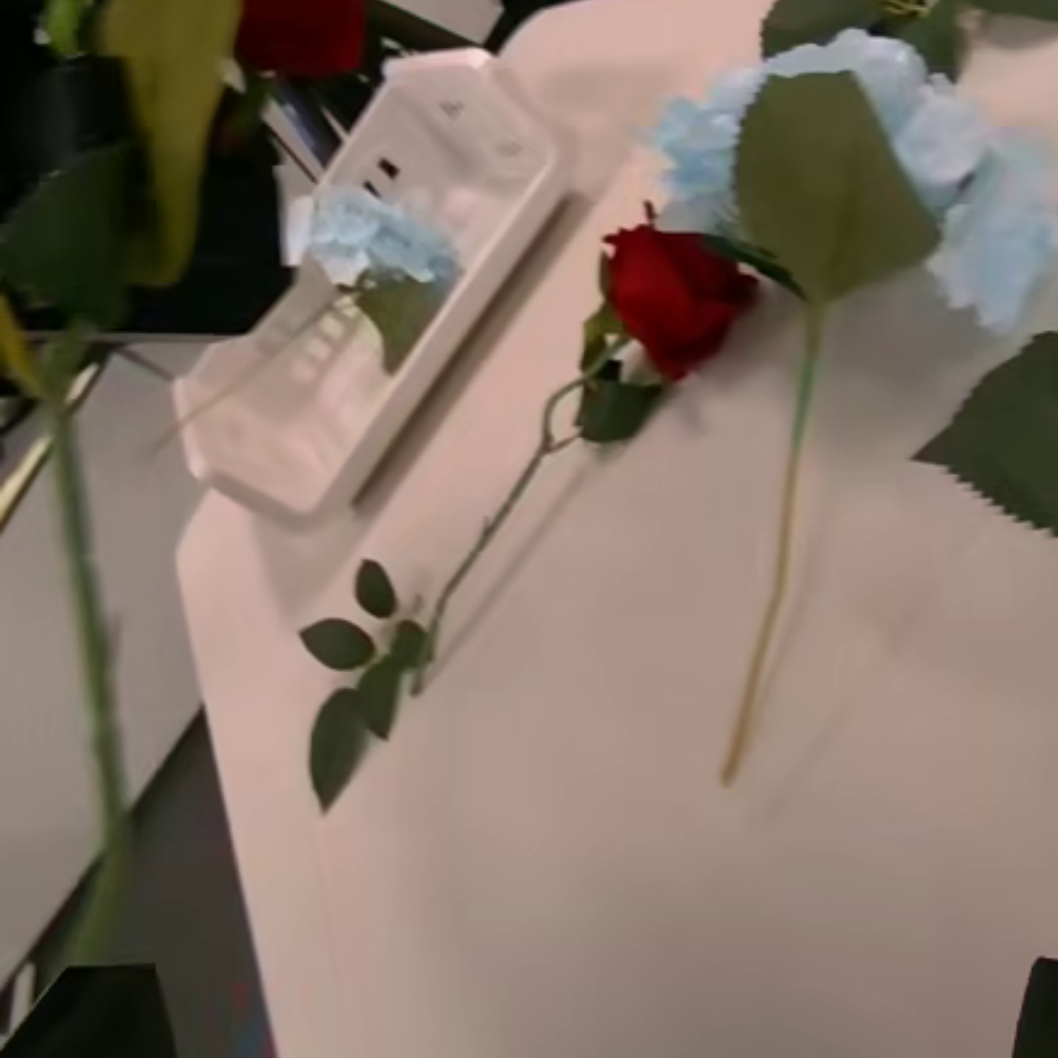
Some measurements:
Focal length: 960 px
Does reaching the blue flower near (x=346, y=232) with the camera take a longer move than reaching the red rose near (x=679, y=302)?
[A] yes
[B] no
[A] yes
If the red rose near (x=679, y=302) slid steadily leftward across the picture while the blue flower near (x=346, y=232) stayed put, would their side-to-side gap shrink at first?
[A] yes
[B] no
[A] yes
A speaker who always confuses left and right asks for 'the left one' of the blue flower near (x=346, y=232) and the red rose near (x=679, y=302) in this picture. Which do they actually want, the blue flower near (x=346, y=232) or the red rose near (x=679, y=302)?
[A] the blue flower
[B] the red rose
[B] the red rose
Suppose the red rose near (x=679, y=302) were placed in the blue flower near (x=346, y=232)'s spot. Would it appear larger in the camera image than it does now?
[A] yes
[B] no
[B] no
